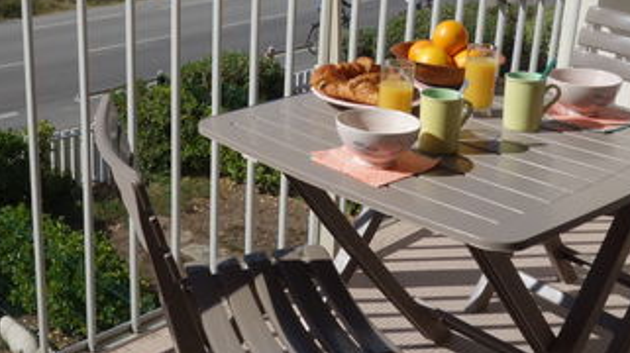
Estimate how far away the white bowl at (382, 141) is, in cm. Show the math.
Endpoints: (336, 131), (419, 131)
Real span ~ 17.1 cm
Apparent span = 419 - 336 = 83 px
Focal length ~ 830 px
Depth = focal length * real span / apparent span = 830 * 17.1 / 83 = 171.0 cm
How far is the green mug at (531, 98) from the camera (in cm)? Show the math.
Endpoints: (530, 72), (530, 132)
Real span ~ 14.0 cm
Apparent span = 132 - 72 = 60 px
Depth = focal length * real span / apparent span = 830 * 14.0 / 60 = 193.7 cm
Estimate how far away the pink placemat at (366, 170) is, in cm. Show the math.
Endpoints: (311, 156), (437, 164)
Real span ~ 26.4 cm
Apparent span = sqrt((437 - 311)**2 + (164 - 156)**2) = 126 px
Depth = focal length * real span / apparent span = 830 * 26.4 / 126 = 173.9 cm
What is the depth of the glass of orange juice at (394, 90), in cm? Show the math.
Endpoints: (396, 63), (396, 110)
Real span ~ 11.0 cm
Apparent span = 110 - 63 = 47 px
Depth = focal length * real span / apparent span = 830 * 11.0 / 47 = 194.3 cm
